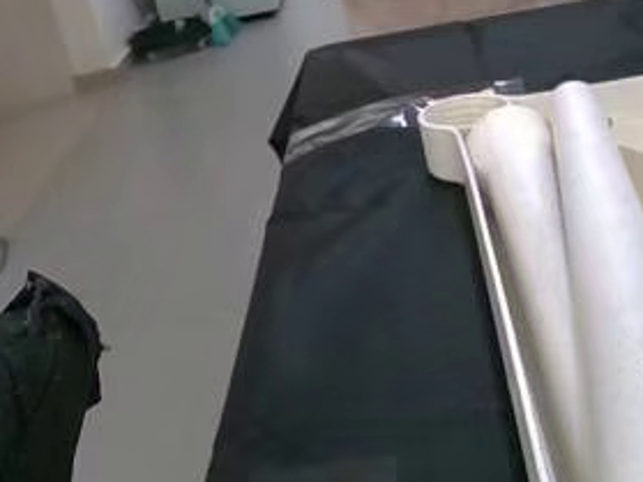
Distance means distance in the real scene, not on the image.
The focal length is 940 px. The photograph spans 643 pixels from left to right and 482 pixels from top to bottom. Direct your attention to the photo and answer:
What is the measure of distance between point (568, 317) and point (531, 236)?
0.222 feet

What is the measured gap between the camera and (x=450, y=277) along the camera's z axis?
43.3 cm

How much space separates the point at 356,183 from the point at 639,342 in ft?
0.96

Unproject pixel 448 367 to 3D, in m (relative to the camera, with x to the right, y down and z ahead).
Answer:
(0.050, 0.050, 0.371)

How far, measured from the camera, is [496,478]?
1.025ft

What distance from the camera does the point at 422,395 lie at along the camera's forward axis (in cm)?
36.0

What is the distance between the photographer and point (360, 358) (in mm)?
391

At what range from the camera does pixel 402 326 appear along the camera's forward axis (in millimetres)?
406

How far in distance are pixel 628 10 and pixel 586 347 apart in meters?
0.54

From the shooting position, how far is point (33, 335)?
92 millimetres

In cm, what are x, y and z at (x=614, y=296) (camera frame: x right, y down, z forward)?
(9.6, 1.8, 30.8)

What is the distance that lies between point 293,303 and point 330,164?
16.6cm

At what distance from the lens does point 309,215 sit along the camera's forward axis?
0.53 m

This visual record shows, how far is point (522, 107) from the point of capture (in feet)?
1.65

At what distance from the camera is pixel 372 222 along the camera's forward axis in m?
0.50

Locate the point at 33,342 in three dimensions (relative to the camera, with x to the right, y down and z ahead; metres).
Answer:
(-0.028, 0.010, 0.092)
